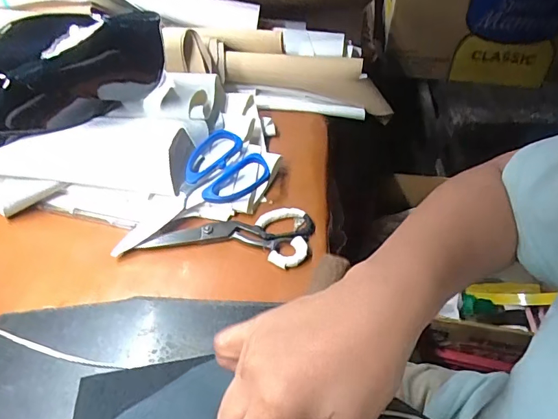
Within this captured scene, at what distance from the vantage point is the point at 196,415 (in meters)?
0.311

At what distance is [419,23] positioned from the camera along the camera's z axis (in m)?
0.935

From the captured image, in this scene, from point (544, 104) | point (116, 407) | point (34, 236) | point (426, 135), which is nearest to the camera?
point (116, 407)

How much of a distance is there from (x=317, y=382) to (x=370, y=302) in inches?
2.09

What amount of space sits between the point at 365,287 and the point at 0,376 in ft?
0.957

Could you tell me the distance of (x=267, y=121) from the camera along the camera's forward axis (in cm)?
56.5

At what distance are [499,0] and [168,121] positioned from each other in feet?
2.374

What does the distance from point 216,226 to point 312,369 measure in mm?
253

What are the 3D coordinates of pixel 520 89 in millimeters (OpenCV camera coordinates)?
(558, -277, 1011)

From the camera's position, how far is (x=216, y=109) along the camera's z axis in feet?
1.716

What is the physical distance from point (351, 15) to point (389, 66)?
0.499ft

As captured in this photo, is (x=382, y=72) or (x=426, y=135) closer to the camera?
(x=382, y=72)

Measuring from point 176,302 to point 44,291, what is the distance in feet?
0.453

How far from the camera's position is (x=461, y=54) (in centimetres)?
91.0

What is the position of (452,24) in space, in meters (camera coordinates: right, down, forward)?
(0.387, -0.413, 0.981)

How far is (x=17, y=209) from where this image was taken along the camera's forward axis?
463 millimetres

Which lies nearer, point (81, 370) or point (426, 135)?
point (81, 370)

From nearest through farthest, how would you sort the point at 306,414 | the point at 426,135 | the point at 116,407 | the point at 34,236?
the point at 306,414
the point at 116,407
the point at 34,236
the point at 426,135

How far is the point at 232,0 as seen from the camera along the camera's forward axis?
1.924ft

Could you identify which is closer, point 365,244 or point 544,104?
point 365,244

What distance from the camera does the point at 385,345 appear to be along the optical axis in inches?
8.97

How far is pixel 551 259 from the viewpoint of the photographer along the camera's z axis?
0.301 metres

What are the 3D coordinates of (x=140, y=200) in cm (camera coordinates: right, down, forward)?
(-14.8, -0.9, 47.1)
